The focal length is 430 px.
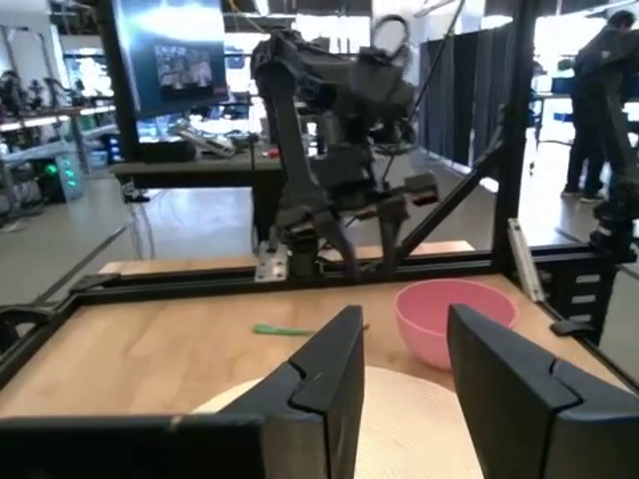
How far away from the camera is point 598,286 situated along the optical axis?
771 mm

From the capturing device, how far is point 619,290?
2.31 metres

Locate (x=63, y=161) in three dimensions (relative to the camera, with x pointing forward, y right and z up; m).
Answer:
(4.937, -2.746, 0.838)

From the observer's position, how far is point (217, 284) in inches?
29.28

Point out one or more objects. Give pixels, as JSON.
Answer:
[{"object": "pink bowl", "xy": [426, 325]}]

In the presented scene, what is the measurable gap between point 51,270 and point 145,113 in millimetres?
2596

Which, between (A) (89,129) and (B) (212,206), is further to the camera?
(A) (89,129)

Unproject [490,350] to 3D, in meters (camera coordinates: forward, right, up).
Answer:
(0.076, 0.031, -0.020)

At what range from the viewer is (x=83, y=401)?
505mm

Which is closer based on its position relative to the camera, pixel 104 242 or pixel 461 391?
pixel 461 391

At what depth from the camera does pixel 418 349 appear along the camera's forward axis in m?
0.50

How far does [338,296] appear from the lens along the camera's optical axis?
71.1 centimetres

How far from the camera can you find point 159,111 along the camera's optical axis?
116.4 centimetres

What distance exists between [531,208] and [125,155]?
3495 mm

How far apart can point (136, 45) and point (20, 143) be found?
4.63m

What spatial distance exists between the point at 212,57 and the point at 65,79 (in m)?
4.64

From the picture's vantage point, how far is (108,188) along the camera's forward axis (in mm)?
5416

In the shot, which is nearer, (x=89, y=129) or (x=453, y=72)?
(x=453, y=72)
